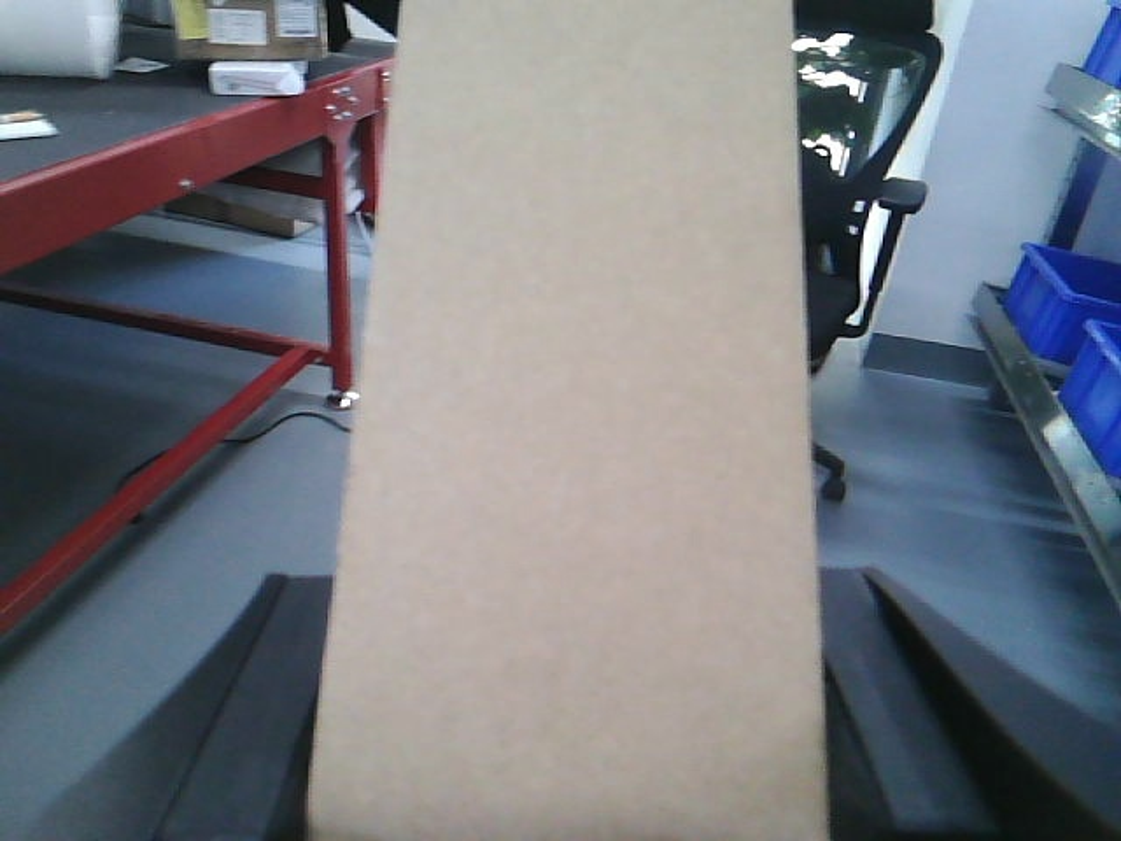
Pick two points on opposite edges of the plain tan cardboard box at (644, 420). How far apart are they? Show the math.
Real span ≈ 4.2 cm
Endpoints: (356, 420), (806, 420)
Span in the image = 806 - 356 = 450 px
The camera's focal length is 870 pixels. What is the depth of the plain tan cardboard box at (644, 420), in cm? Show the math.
Distance = focal length * real span / span in the image = 870 * 4.2 / 450 = 8.1 cm
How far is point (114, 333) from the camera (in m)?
2.366
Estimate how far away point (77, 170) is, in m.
1.166
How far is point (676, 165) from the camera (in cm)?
8.8
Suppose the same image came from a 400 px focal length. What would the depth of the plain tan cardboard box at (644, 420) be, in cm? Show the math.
Distance = focal length * real span / span in the image = 400 * 4.2 / 450 = 3.7 cm
